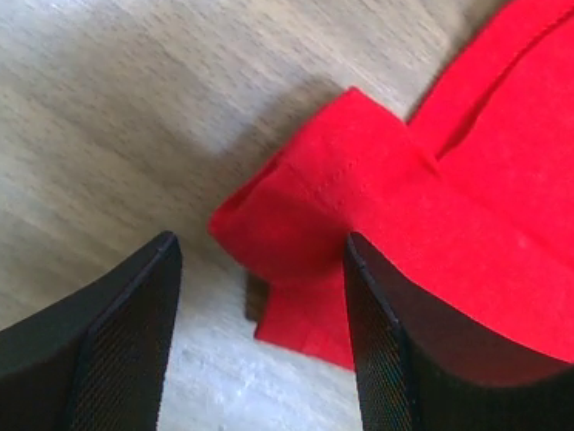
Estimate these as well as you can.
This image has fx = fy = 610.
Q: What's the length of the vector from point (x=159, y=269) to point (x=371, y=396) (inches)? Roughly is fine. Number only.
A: 2
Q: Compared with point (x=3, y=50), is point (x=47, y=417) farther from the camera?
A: No.
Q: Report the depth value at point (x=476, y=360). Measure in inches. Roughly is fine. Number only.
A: 3
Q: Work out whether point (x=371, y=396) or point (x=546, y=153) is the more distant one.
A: point (x=546, y=153)
